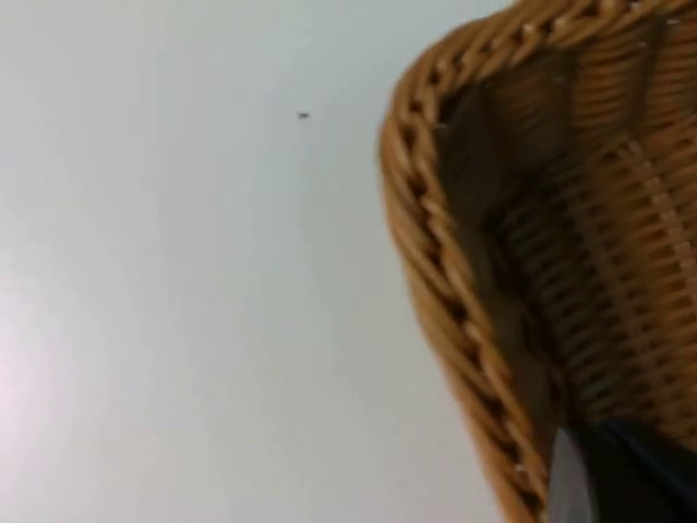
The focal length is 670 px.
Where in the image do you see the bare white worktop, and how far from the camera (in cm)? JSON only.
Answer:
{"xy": [184, 294], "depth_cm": 23.7}

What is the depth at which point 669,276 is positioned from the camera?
218 millimetres

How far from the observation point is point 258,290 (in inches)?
9.21

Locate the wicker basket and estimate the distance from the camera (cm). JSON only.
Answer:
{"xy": [566, 217], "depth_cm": 22.2}

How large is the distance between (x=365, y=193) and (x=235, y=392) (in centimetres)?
8.3

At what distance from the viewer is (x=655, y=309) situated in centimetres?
21.7

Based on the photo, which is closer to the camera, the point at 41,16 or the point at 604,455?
the point at 604,455

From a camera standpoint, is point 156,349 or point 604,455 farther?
point 156,349

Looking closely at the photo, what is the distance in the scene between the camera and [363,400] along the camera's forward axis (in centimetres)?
22.7

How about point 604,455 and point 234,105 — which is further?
point 234,105

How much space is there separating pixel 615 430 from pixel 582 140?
13.4 centimetres

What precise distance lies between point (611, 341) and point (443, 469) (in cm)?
6.9

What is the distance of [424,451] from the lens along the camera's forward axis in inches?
8.80

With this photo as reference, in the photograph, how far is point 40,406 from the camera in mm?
238

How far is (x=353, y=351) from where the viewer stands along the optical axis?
0.750 feet

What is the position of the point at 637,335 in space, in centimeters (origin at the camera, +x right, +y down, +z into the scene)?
(9.2, 2.0, 21.7)

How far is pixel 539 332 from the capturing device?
0.218 metres

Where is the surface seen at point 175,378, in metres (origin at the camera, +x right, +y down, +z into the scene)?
(-0.062, 0.037, 0.235)

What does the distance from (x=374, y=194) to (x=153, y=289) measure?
85 millimetres
